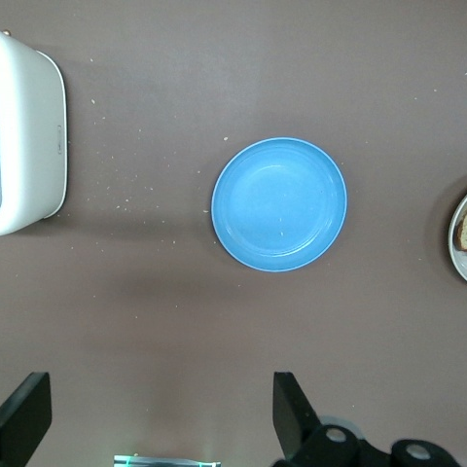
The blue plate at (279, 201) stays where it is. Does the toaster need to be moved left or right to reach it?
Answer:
Right.
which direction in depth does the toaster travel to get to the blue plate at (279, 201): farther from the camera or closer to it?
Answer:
Farther.
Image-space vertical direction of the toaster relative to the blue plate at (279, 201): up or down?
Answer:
Up.
